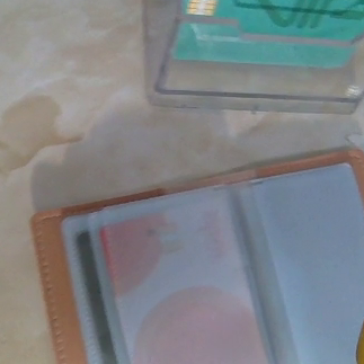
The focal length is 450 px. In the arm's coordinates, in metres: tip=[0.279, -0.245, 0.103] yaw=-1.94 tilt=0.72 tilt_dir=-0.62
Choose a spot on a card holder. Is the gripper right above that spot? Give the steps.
Card holder: pixel (187, 309)
Where the gripper would land: (92, 310)
Offset right in the image ≈ 0.037 m
Offset up in the image ≈ 0.001 m
Image right, in the arm's axes = (cos(yaw), sin(yaw)) = (cos(-1.94), sin(-1.94)) = (-0.361, -0.933)
Image up, in the arm's axes = (-sin(yaw), cos(yaw)) = (0.933, -0.361)
Move = offset right × image right + offset up × image up = 0.037 × (-0.361, -0.933) + 0.001 × (0.933, -0.361) = (-0.012, -0.035) m
Target = tip + move = (0.279, -0.245) + (-0.012, -0.035) = (0.267, -0.280) m
Distance to move = √((-0.012)² + (-0.035)²) = 0.037 m
Lined up (within 0.02 m)? 0.037 ≥ 0.02, so no
